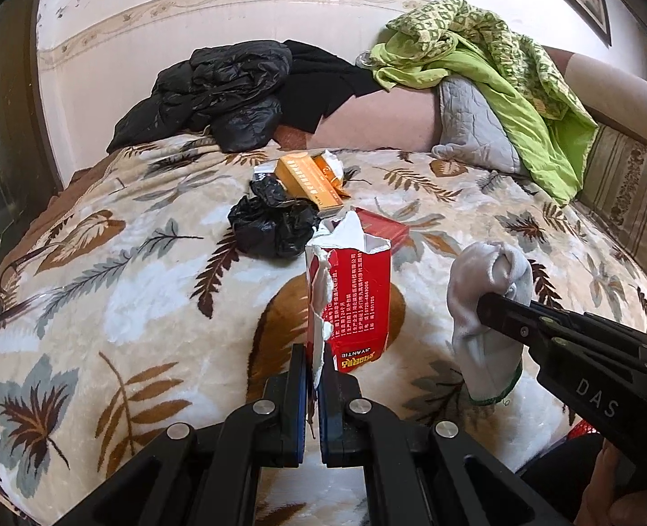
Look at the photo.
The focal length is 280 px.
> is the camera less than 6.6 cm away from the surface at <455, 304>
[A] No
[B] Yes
A
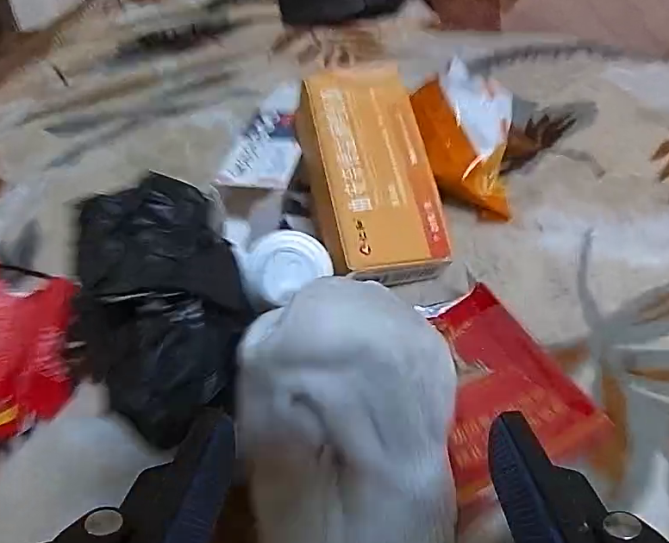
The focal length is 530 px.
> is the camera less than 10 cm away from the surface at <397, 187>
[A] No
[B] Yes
A
